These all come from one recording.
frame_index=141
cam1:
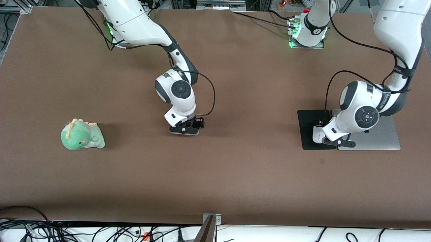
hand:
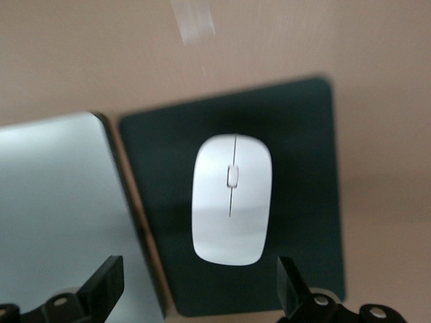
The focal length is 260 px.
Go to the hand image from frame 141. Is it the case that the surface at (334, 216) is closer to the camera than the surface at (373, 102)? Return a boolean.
false
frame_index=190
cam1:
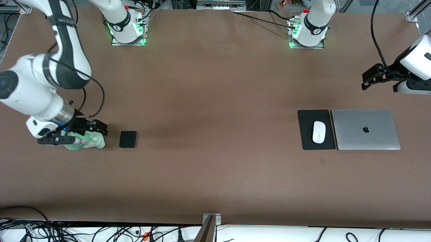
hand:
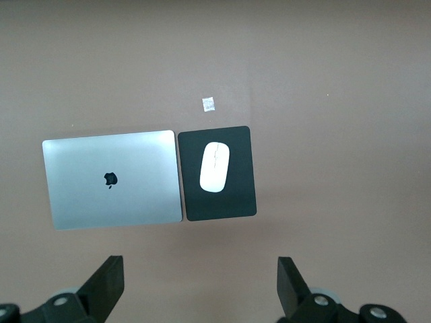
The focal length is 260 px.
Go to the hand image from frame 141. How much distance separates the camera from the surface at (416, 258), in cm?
about 21.9 centimeters
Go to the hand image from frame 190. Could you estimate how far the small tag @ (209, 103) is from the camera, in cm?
about 57.7 centimeters
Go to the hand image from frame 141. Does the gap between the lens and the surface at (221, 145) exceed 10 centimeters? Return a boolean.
true
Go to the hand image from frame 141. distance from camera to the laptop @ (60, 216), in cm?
about 22.1 centimeters
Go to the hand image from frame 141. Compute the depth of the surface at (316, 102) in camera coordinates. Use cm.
about 18.4 centimeters
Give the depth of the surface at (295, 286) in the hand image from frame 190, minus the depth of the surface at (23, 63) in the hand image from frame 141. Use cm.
-7.5 centimeters
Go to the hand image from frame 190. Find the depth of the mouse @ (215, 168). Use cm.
about 58.7 centimeters
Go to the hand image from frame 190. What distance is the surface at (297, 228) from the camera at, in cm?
about 60.5 centimeters
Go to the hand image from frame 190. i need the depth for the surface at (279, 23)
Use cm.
about 55.6 centimeters
